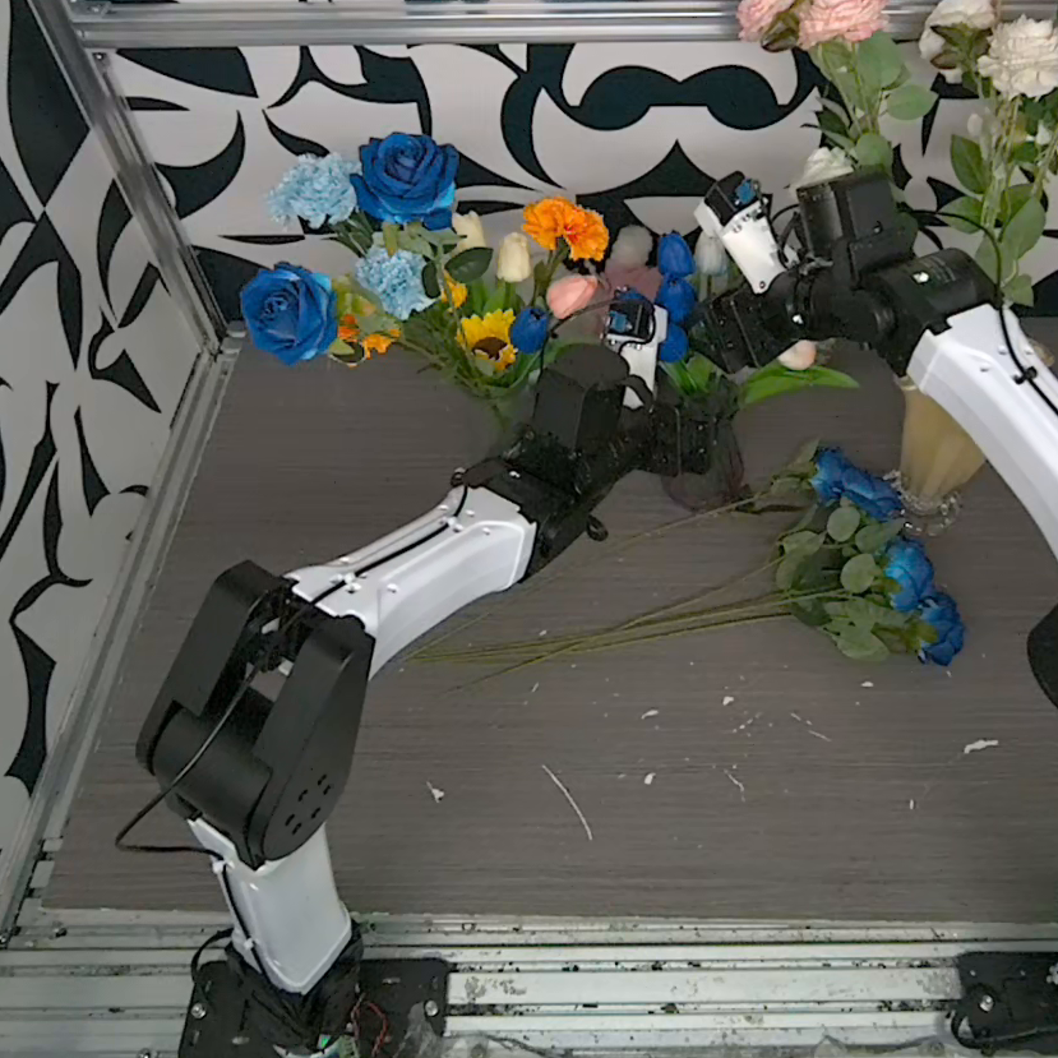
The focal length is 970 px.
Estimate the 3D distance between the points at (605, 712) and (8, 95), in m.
0.79
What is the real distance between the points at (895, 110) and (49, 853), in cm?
97.5
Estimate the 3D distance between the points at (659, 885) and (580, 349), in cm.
46.0
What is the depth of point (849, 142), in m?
0.82
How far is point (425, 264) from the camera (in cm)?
72.1
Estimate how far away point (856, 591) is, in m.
0.92
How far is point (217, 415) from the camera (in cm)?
115.4
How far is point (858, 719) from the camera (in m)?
0.92
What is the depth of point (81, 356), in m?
0.99
